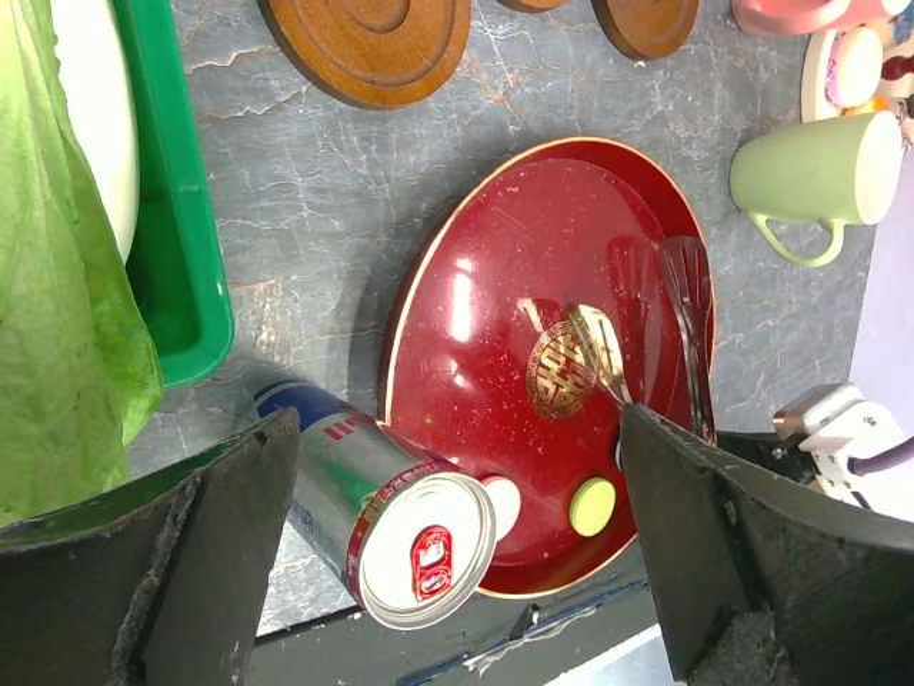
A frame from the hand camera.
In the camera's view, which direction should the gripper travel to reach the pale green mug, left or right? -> right
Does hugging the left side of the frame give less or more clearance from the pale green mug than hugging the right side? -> more
